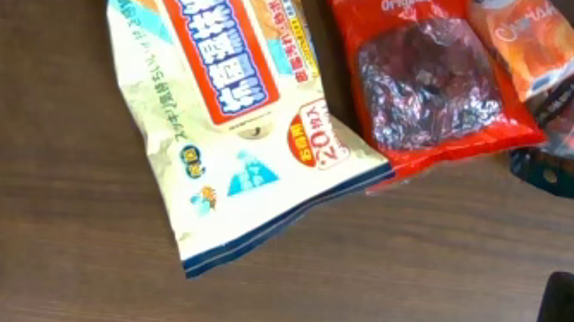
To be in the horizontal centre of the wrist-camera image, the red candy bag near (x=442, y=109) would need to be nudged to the left.
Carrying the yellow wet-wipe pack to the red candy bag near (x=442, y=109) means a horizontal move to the right in the frame.
